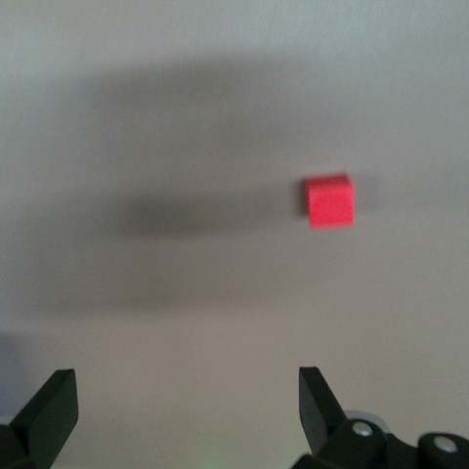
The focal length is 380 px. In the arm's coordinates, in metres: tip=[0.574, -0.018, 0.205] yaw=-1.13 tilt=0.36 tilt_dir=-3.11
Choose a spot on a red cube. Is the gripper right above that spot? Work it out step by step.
Red cube: pixel (329, 192)
Where the gripper would land: (232, 201)
Error right in the image ~ 0.082 m
Error up in the image ~ 0.022 m
Image right, in the arm's axes = (cos(yaw), sin(yaw)) = (cos(-1.13), sin(-1.13)) = (0.427, -0.904)
Image up, in the arm's axes = (-sin(yaw), cos(yaw)) = (0.904, 0.427)
Move = error right * image right + error up * image up = 0.082 * (0.427, -0.904) + 0.022 * (0.904, 0.427) = (0.055, -0.065) m
New position = tip + move = (0.574, -0.018) + (0.055, -0.065) = (0.629, -0.083) m
Length of the move = sqrt(0.055**2 + (-0.065)**2) = 0.085 m
Lined up (within 0.02 m)? 0.085 >= 0.02, so no
